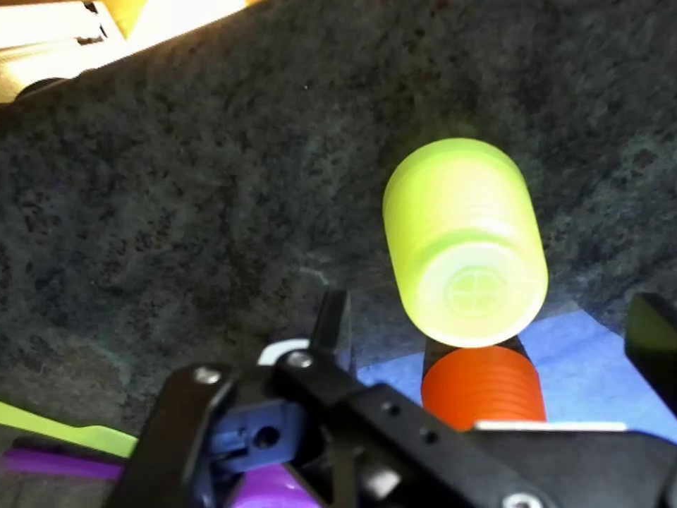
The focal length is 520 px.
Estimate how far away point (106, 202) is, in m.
0.272
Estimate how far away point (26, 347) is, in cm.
31.8
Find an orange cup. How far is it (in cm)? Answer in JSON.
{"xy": [481, 382], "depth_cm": 27.3}
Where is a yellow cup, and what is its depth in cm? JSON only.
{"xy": [459, 217], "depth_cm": 19.4}
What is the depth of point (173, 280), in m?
0.294
